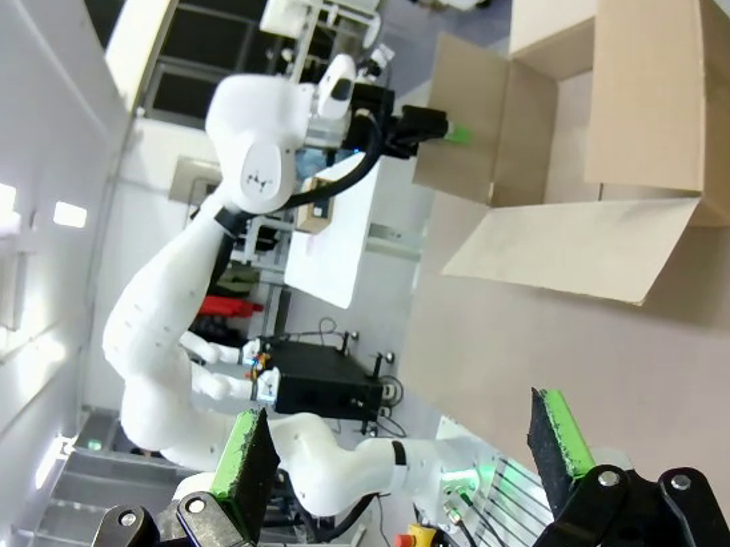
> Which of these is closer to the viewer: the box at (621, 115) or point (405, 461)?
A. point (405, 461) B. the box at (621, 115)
B
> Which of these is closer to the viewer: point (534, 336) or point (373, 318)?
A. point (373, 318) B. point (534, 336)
B
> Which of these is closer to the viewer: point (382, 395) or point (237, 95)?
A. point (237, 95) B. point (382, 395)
A
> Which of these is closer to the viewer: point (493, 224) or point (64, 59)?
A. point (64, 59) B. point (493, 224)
B
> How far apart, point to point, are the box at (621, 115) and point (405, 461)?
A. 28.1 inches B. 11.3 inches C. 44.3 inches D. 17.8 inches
A
